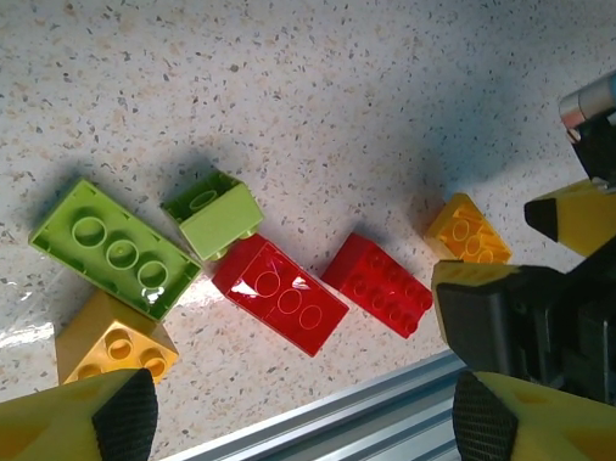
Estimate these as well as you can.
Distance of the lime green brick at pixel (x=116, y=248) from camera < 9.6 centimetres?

no

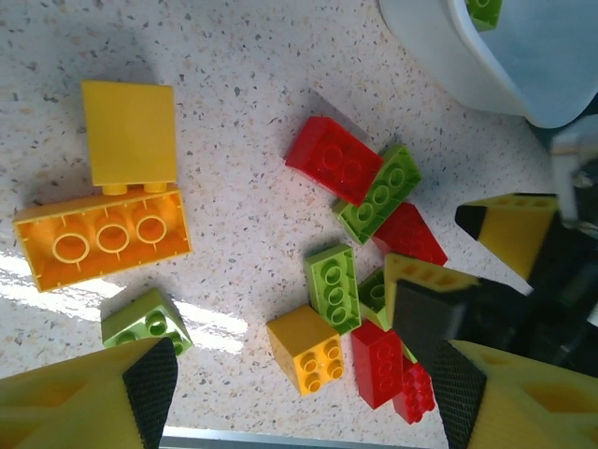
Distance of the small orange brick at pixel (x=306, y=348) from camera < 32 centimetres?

yes

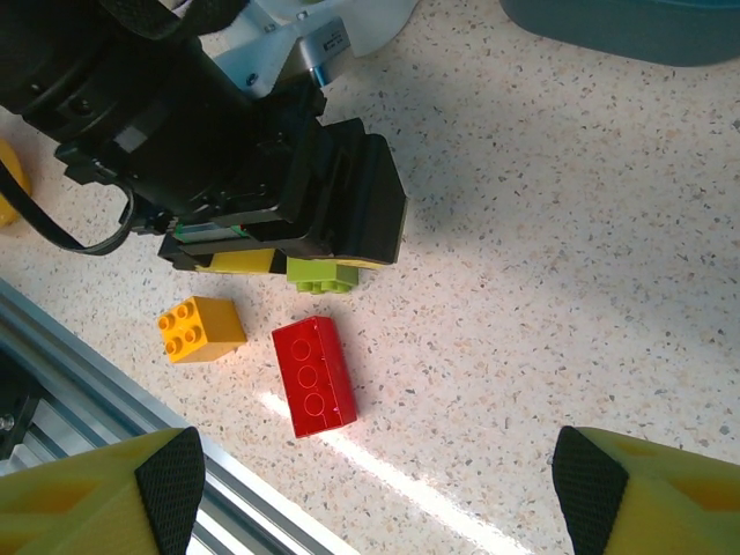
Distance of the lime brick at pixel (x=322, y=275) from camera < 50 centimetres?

yes

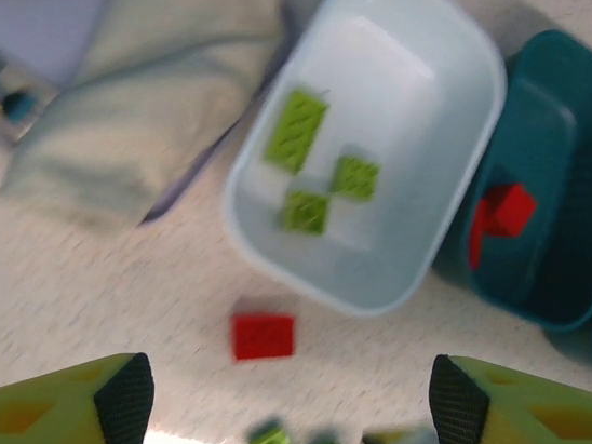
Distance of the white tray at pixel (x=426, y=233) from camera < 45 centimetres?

yes

